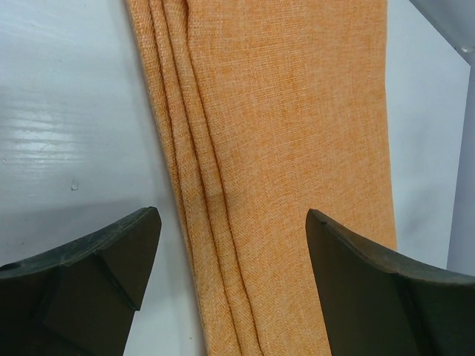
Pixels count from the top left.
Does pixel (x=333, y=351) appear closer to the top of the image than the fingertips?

No.

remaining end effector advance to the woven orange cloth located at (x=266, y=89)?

About 0.104 m.

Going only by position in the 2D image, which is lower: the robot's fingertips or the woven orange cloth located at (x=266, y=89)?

The robot's fingertips.

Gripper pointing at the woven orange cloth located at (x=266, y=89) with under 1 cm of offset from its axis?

No.

